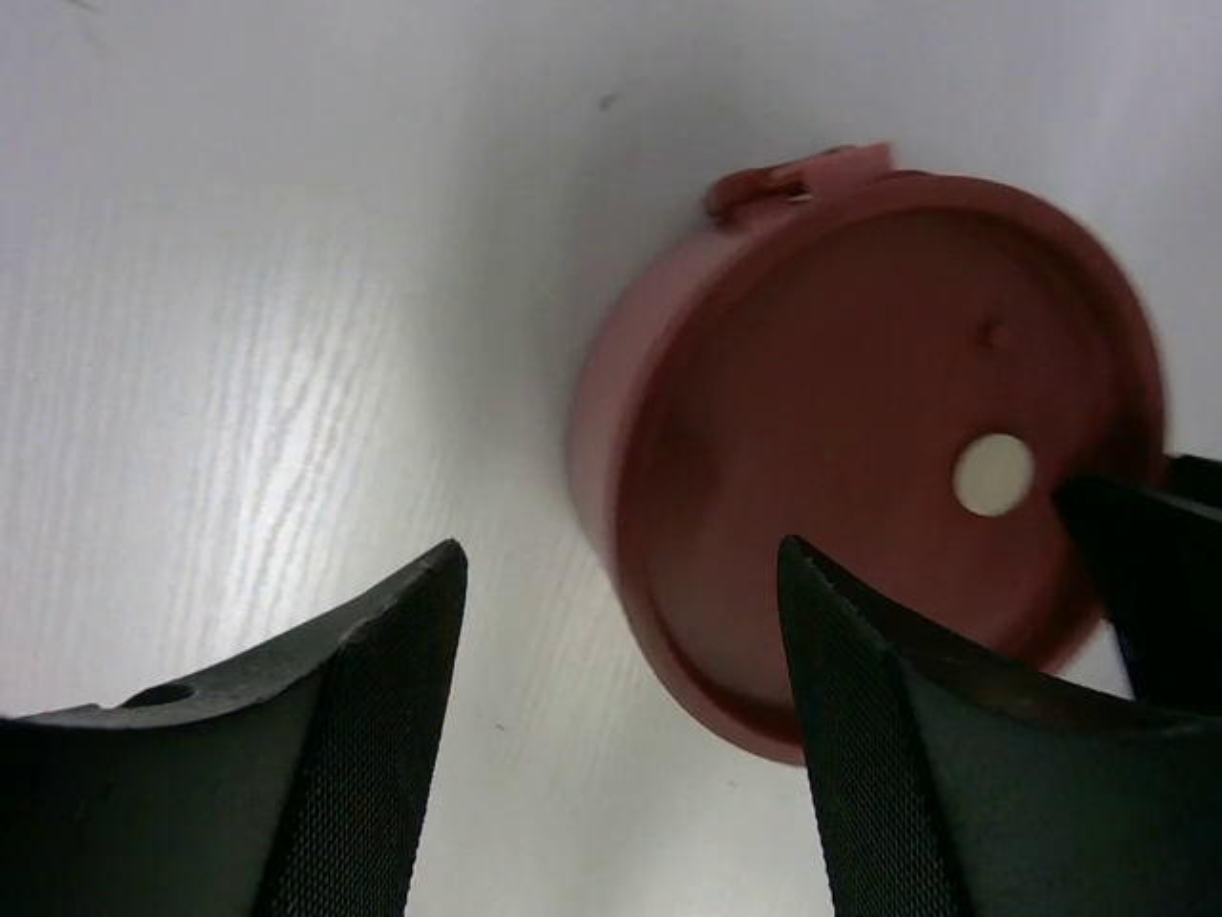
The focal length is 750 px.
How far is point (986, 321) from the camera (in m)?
0.178
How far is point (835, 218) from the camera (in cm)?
15.8
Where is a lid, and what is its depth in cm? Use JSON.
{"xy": [884, 390], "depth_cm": 17.7}
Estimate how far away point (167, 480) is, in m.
0.204
